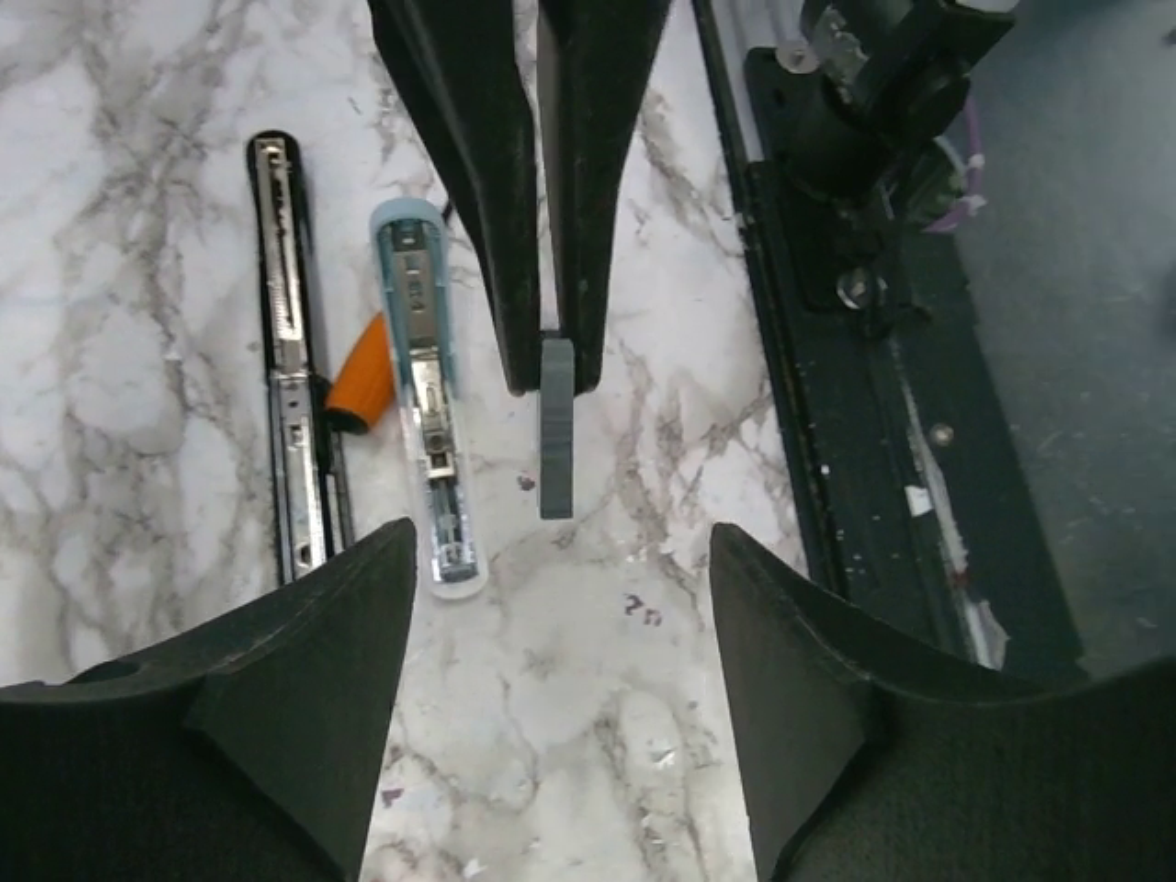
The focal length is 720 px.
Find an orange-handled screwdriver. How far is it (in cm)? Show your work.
Position in the image: (362, 373)
Opposite edges: (343, 364), (394, 389)
Span in pixels = sqrt((394 - 343)**2 + (389 - 364)**2) = 57 px
Real span ~ 2.6 cm
Distance = focal length * real span / span in pixels = 720 * 2.6 / 57 = 32.8 cm
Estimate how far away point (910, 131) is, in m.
0.358
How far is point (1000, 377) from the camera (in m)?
0.429
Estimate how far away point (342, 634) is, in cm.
10.5
